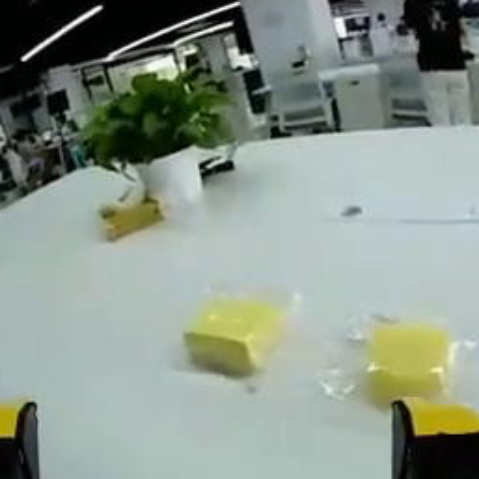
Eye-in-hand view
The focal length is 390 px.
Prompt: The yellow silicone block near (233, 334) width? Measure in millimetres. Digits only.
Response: 88

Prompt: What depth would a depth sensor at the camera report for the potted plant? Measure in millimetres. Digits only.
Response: 782

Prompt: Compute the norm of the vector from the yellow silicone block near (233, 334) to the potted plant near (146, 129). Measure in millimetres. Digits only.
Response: 529

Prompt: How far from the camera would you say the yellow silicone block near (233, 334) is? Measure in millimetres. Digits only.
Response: 389

